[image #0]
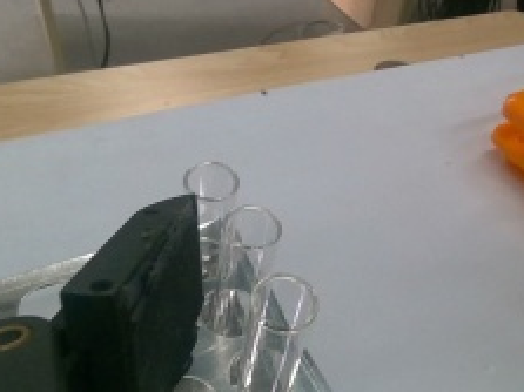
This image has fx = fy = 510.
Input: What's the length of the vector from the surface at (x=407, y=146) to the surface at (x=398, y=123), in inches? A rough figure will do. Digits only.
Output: 1
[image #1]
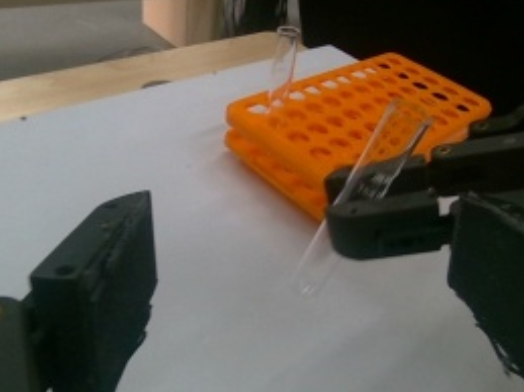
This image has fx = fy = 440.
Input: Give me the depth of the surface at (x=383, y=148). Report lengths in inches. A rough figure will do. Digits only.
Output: 7
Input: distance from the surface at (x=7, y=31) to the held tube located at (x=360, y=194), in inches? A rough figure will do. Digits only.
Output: 90
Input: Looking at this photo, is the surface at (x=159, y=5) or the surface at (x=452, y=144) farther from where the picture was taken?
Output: surface at (x=159, y=5)
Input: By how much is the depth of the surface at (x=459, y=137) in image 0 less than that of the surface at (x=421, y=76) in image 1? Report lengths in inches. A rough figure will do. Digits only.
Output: 3
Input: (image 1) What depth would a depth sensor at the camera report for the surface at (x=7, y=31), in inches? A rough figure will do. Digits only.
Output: 78
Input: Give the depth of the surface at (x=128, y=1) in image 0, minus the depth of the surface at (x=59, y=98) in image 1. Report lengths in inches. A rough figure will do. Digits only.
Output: 67
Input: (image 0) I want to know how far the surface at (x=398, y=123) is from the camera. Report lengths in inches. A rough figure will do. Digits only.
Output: 15
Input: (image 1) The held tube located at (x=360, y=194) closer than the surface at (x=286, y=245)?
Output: yep
